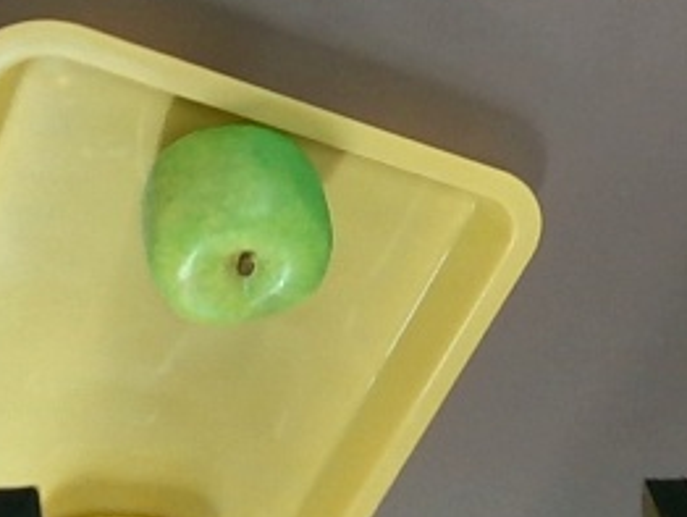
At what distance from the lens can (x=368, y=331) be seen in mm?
529

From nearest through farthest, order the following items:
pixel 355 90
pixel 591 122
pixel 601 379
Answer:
pixel 355 90 < pixel 591 122 < pixel 601 379

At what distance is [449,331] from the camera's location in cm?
50.7

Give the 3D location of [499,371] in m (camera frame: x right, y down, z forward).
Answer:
(0.087, 0.061, 0.568)

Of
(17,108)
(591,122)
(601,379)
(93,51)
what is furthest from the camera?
(601,379)

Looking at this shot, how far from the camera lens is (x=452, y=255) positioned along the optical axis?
1.671 feet

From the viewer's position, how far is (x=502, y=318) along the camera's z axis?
1.787 ft

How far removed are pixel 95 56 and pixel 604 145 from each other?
0.810ft

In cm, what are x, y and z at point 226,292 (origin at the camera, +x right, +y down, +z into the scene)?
(-4.6, 1.3, 41.5)

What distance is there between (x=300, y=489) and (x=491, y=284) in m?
0.175

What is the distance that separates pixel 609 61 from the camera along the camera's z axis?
46.3 cm

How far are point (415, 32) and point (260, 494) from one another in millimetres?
278

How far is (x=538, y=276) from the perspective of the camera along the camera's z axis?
0.534 metres

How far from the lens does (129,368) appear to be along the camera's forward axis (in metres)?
0.510

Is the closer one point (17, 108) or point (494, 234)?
point (17, 108)

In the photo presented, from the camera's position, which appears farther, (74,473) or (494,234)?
(74,473)

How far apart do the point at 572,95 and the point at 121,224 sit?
0.216m

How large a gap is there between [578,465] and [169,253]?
333 mm

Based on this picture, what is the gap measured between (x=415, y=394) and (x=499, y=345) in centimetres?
6.1

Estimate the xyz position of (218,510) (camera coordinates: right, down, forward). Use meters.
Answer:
(-0.067, 0.135, 0.579)

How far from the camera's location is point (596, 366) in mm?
580

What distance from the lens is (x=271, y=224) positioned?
1.310ft

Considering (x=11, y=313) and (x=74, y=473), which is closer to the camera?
(x=11, y=313)
